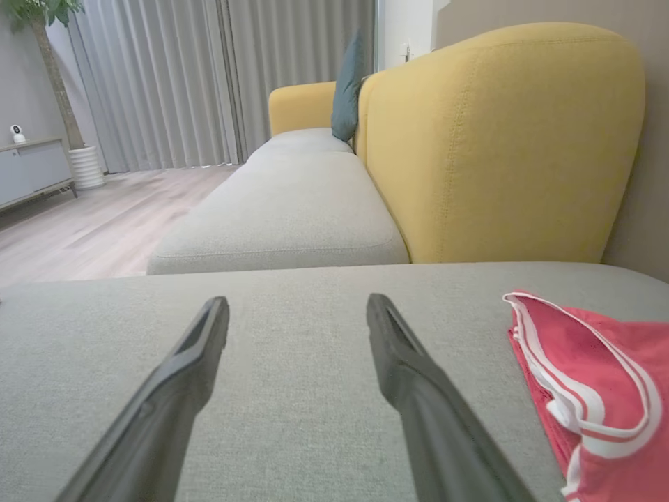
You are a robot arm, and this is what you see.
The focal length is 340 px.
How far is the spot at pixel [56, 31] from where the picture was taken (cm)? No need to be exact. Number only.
302
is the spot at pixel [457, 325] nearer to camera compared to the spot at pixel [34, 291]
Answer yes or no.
Yes
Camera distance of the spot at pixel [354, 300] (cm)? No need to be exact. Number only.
41
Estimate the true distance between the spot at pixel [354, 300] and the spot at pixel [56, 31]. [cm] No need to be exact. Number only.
429
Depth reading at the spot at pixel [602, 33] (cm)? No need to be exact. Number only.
53
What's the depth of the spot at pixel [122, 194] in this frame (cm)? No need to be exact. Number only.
275
